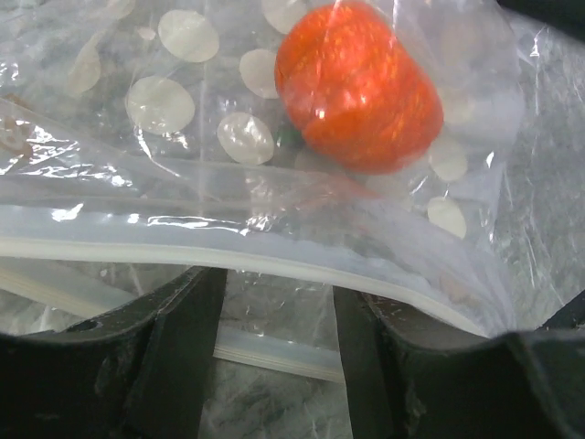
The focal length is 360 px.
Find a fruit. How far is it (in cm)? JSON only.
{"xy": [356, 87], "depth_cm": 12.8}
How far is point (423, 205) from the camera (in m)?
0.21
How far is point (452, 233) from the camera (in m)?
0.22
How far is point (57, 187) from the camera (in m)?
0.13
